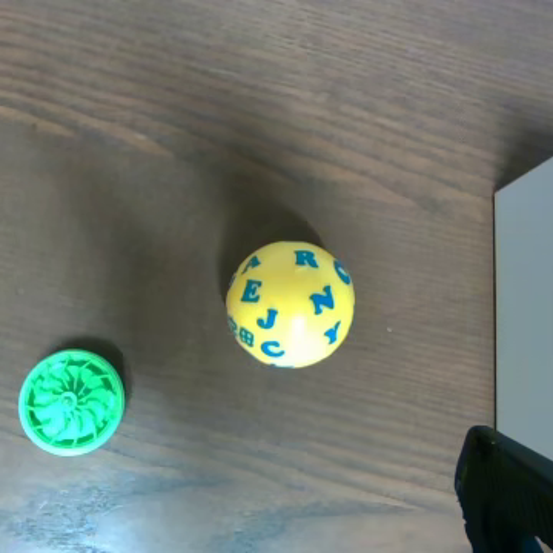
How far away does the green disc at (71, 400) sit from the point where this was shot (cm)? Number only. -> 24.9
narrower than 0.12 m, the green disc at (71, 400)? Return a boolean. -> True
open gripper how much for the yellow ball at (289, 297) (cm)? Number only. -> 6.2
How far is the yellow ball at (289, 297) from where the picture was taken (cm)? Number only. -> 23.2
